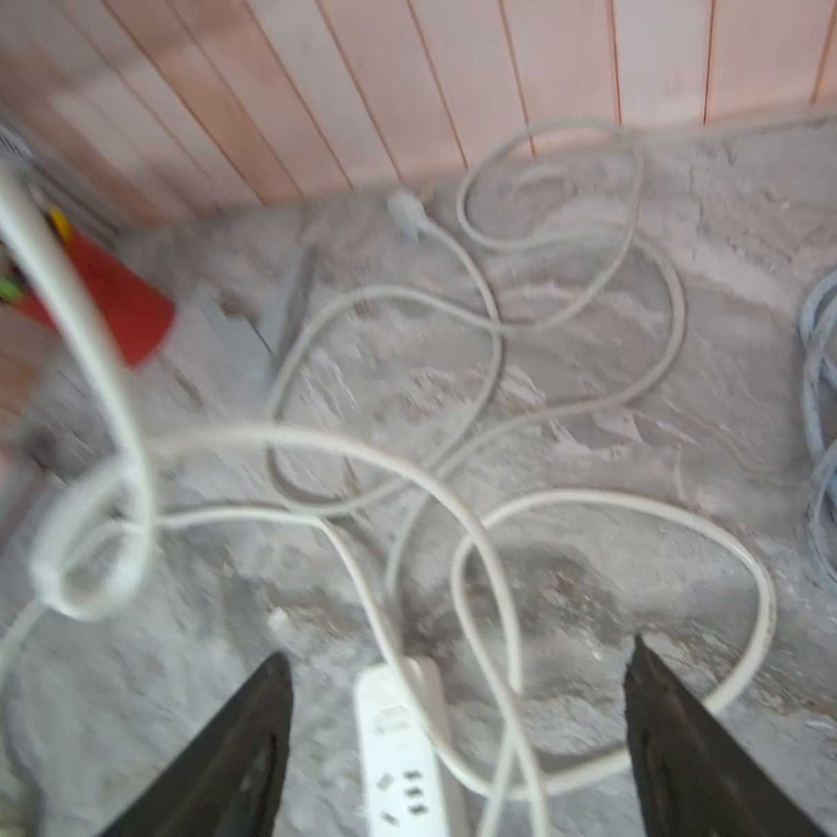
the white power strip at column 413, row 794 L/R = left
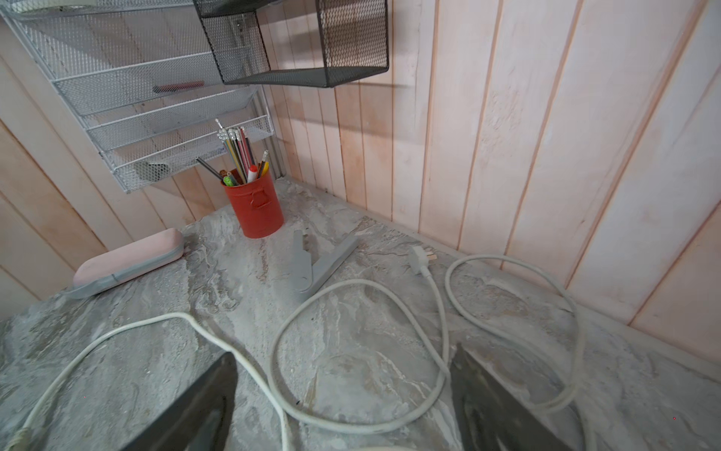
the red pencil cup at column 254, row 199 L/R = left
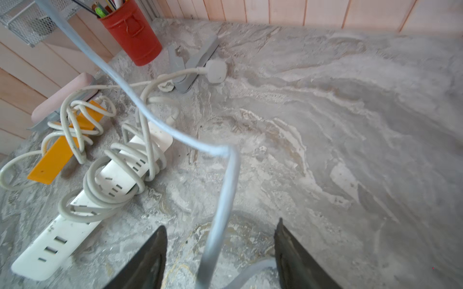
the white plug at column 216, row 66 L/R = left
